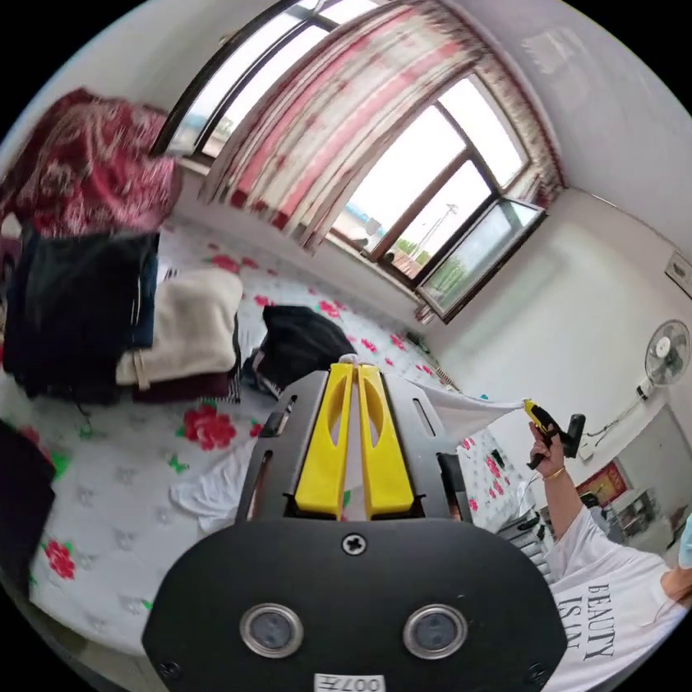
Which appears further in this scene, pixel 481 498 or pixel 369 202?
pixel 369 202

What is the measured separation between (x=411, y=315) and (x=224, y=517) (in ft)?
7.45

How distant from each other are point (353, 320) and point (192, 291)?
1.36 metres

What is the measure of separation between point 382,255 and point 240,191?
135.4 centimetres

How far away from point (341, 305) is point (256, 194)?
3.539ft

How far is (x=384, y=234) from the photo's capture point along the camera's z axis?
202.5cm

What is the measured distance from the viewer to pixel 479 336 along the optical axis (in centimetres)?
203.5

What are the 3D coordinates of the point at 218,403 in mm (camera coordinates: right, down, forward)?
(-393, 166, 634)

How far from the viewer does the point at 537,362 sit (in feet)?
4.96

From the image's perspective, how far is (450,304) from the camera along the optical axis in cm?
202.2

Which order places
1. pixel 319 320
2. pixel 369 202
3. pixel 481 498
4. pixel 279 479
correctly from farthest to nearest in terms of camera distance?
pixel 369 202 > pixel 481 498 > pixel 319 320 > pixel 279 479

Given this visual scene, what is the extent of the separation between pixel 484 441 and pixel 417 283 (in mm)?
1660

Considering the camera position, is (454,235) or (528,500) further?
(454,235)

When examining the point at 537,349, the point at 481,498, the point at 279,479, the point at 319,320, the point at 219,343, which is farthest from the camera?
the point at 537,349

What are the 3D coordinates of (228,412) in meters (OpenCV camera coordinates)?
(-0.358, 0.196, 0.634)

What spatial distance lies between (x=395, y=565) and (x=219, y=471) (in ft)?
2.02

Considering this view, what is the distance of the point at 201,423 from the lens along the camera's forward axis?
0.55 m

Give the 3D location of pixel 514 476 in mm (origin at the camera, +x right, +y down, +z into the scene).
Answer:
(1358, 1032, 1369)

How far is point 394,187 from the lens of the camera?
5.897ft

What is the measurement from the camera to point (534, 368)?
1.52m

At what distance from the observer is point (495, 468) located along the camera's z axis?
1.38 meters

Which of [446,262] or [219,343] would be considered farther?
[446,262]

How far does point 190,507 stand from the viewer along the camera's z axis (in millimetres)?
371
